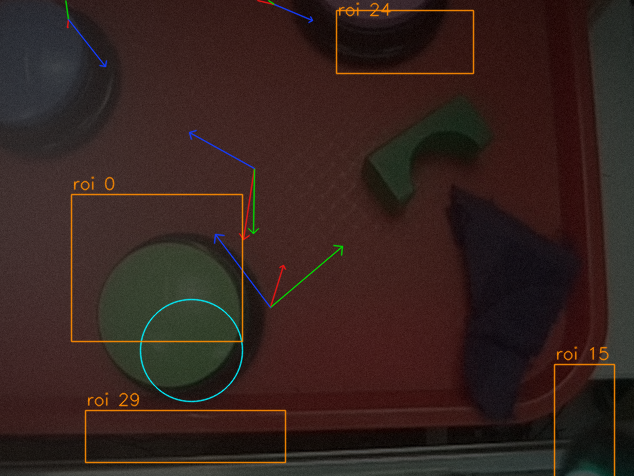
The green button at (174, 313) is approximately 7.8 centimeters in width.
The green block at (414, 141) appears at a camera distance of 28.2 centimeters.
